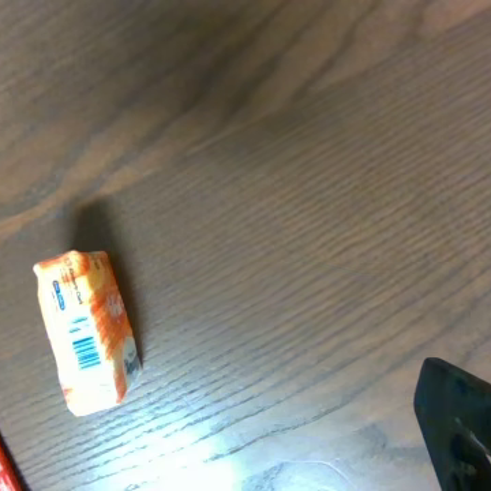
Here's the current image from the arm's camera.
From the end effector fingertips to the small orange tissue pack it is 11.7 centimeters.
